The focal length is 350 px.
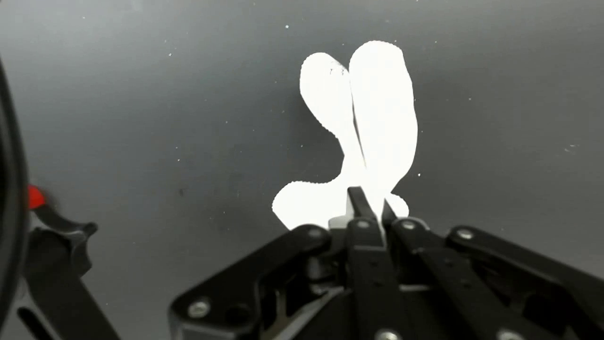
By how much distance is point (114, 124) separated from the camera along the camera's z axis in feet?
1.254

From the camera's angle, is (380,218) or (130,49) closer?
(380,218)

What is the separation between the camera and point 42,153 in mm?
407

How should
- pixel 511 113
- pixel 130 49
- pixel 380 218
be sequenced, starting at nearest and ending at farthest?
pixel 380 218
pixel 511 113
pixel 130 49

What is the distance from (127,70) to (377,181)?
0.988 feet

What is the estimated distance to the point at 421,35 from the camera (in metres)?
0.315

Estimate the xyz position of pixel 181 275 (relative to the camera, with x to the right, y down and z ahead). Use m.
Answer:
(-0.155, 0.130, 0.436)

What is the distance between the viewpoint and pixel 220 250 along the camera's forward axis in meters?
0.417

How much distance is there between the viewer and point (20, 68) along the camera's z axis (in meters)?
0.377

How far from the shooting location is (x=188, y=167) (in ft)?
1.269

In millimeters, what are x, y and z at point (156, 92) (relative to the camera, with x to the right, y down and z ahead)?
(-155, -83, 364)

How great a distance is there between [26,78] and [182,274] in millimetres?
282

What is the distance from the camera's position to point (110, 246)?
436mm

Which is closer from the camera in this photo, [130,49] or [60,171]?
[130,49]

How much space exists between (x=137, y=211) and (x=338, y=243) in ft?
1.182

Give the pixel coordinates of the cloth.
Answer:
(387,104)

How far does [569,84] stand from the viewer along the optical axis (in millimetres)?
314

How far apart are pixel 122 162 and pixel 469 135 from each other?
374 millimetres
